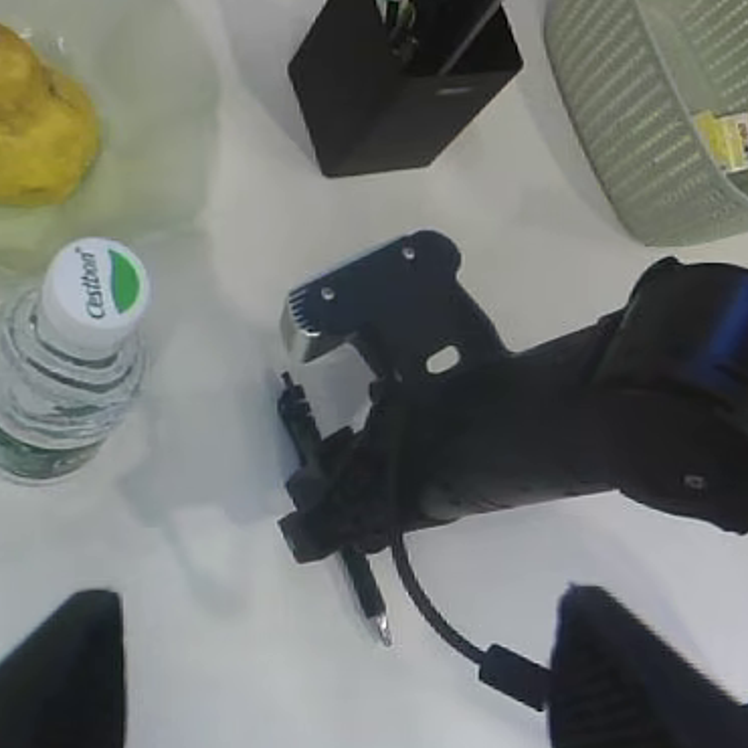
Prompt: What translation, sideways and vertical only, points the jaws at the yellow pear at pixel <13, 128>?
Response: To aim the arm at the yellow pear at pixel <13, 128>, jog it 6 inches left and 1 inch up.

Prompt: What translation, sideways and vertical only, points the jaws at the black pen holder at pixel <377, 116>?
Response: To aim the arm at the black pen holder at pixel <377, 116>, jog it 1 inch right and 1 inch up.

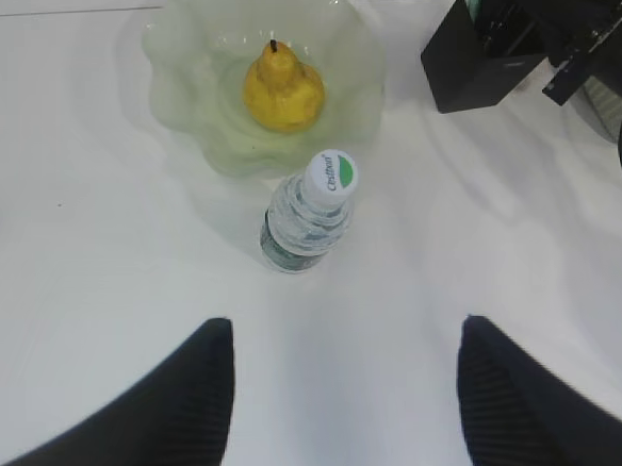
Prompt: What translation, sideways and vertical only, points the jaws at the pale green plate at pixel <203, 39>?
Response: To aim the arm at the pale green plate at pixel <203, 39>, jog it 5 inches left and 2 inches up.

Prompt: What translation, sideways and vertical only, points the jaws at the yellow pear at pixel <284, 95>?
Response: To aim the arm at the yellow pear at pixel <284, 95>, jog it 2 inches left and 0 inches up.

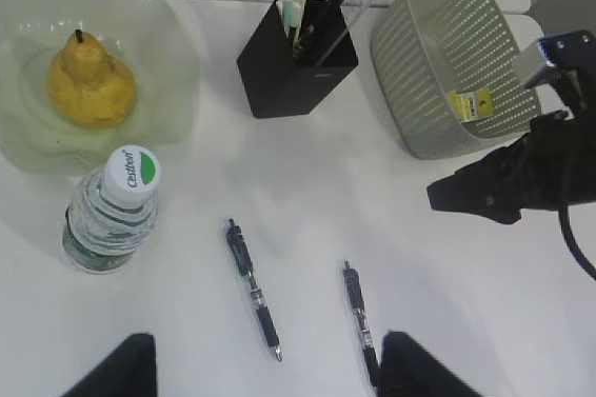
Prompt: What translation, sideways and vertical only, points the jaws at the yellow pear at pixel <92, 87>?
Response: To aim the arm at the yellow pear at pixel <92, 87>, jog it 6 inches left and 1 inch up.

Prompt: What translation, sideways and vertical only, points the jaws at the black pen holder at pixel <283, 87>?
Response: To aim the arm at the black pen holder at pixel <283, 87>, jog it 1 inch right and 1 inch up.

